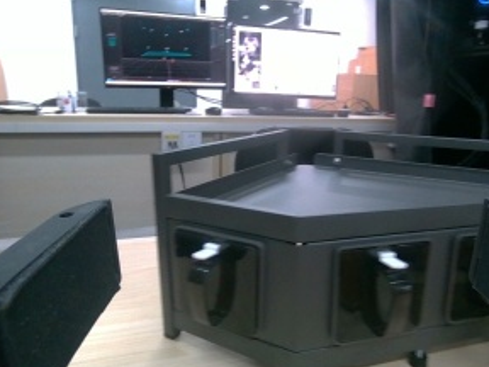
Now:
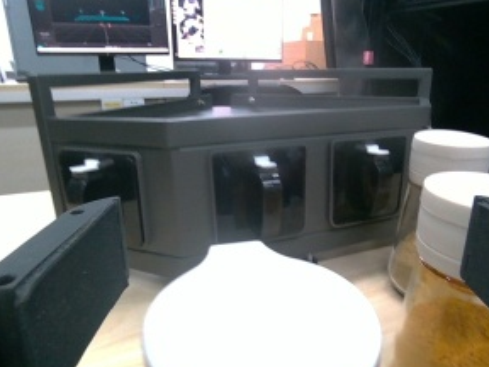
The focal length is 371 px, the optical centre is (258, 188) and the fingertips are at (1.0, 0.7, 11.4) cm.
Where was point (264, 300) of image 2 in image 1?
out of view
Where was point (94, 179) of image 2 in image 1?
[212, 264]
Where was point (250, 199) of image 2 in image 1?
[369, 295]
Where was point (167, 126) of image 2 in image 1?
[297, 221]
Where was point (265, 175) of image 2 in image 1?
[395, 277]
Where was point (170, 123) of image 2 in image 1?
[300, 218]
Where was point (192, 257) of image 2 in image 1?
[306, 352]
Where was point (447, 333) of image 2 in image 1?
out of view
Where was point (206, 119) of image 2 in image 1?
[335, 214]
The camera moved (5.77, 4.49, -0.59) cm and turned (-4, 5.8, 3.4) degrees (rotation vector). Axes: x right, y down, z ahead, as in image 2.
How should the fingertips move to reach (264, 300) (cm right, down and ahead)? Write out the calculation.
Match in image 1: out of view, so can't triangulate
Depth ≈ 8.6 cm
Right of the camera = (x − centre x) × depth ÷ focal length = (264 − 258) × 8.6 ÷ 371 = 0.1 cm
Down from the camera = (y − centre y) × depth ÷ focal length = (300 − 188) × 8.6 ÷ 371 = 2.6 cm
Offset = (right, down, depth) − fingertips = (0.1, 2.6, 8.6) − (1.0, 0.7, 11.4) = (-0.9, 1.9, -2.8) cm
Between the fingers? maybe
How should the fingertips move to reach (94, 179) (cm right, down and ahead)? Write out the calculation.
Match in image 1: (212, 264)
Lens distortion: small
Corrected for the turn = (212, 264) rotated by (4, -5.8, -3.4) degrees = (178, 242)
Shift in x = 178 − 94 = 84 px
Pixels from centre = 178 − 258 = -80 px
Depth = (focal length × move right − pixels from centre × move ahead) ÷ shift = (371 × 5.77 − (-80) × (-0.59)) ÷ 84 = (2140.67 − 47.2) ÷ 84 = 2093.47 ÷ 84 = 24.9 cm
Right of the camera = (x − centre x) × depth ÷ focal length = (94 − 258) × 24.9 ÷ 371 = -11.0 cm
Down from the camera = (y − centre y) × depth ÷ focal length = (179 − 188) × 24.9 ÷ 371 = -0.6 cm
Offset = (right, down, depth) − fingertips = (-11.0, -0.6, 24.9) − (1.0, 0.7, 11.4) = (-12.0, -1.3, 13.5) cm
Between the fingers? no
